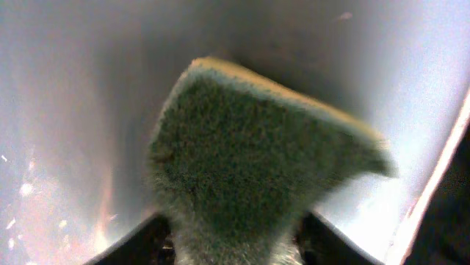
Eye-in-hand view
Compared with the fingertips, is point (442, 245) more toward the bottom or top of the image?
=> Point (442, 245) is nearer the bottom of the image than the fingertips.
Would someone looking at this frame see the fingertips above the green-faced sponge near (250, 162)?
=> No.
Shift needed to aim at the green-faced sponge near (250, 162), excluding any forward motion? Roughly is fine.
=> 1 cm to the right and 3 cm up to line up with the green-faced sponge near (250, 162).
